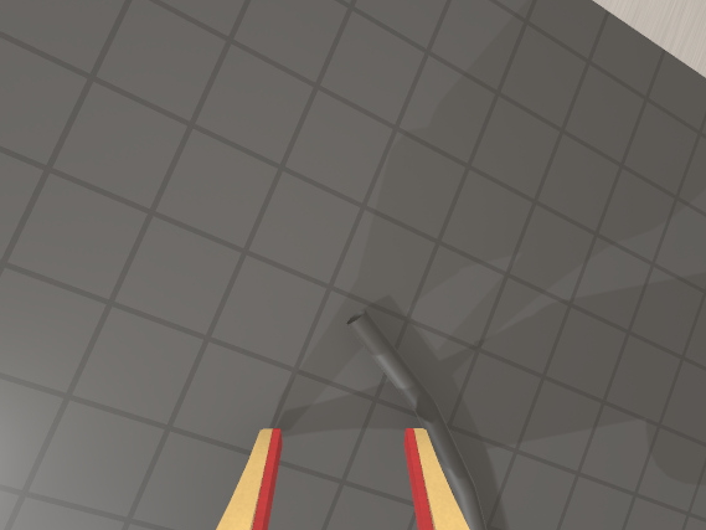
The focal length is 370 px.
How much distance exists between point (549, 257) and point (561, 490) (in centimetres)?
7.7

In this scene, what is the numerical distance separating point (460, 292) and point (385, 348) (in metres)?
0.03

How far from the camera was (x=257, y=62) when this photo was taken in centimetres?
10.3

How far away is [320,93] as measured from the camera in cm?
10.7

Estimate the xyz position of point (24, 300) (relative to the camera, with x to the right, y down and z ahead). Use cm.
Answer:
(-8.0, 0.9, 9.0)

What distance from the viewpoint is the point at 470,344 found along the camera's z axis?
11.4 cm

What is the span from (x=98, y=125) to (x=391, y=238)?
0.268 ft

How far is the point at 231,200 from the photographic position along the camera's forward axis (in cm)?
10.1

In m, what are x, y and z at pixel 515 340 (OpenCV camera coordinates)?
(0.052, 0.024, 0.117)

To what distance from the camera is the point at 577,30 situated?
125 mm

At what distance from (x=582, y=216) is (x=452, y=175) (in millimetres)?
48

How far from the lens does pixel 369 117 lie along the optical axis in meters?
0.11

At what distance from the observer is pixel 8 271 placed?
0.292ft

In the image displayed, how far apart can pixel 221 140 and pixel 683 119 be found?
156 millimetres

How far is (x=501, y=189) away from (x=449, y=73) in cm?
3.8

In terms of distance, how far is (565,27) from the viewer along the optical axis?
4.89 inches

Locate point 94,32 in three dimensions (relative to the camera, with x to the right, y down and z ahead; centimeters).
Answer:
(-6.5, -5.8, 9.5)

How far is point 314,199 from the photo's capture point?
105mm
